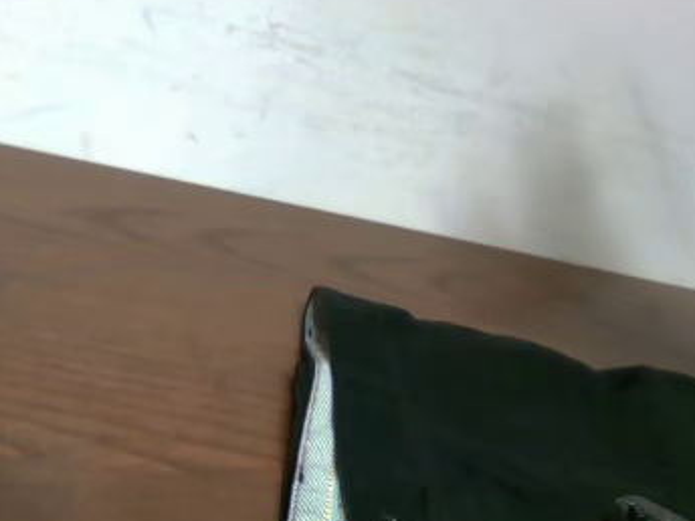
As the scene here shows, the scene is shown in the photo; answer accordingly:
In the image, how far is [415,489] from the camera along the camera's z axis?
1.050 feet

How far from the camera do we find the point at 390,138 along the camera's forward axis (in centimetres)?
61.8

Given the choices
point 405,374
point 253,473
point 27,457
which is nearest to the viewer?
point 27,457

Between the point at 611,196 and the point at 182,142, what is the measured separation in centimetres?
43.3

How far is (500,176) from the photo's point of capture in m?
0.661

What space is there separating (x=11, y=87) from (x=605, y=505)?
0.533m

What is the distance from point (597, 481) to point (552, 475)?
0.033 meters

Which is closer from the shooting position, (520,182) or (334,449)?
(334,449)

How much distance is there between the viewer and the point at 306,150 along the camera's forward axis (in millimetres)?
608

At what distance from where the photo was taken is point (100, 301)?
1.323ft

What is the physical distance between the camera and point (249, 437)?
343 mm

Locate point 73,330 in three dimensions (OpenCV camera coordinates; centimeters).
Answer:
(-16.1, 4.1, 37.2)

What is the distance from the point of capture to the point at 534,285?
2.112ft

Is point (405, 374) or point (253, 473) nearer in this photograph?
point (253, 473)

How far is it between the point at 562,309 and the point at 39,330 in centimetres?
44.8

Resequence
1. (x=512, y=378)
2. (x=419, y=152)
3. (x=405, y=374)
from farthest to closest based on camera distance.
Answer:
(x=419, y=152)
(x=512, y=378)
(x=405, y=374)

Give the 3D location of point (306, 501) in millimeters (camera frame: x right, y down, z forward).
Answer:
(-19, 112, 297)

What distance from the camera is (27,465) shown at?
28.1 centimetres

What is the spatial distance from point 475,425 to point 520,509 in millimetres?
61

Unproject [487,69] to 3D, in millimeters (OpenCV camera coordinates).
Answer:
(124, -169, 607)

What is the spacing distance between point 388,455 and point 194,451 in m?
0.099

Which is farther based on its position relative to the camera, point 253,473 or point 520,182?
point 520,182

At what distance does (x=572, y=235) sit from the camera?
712 mm
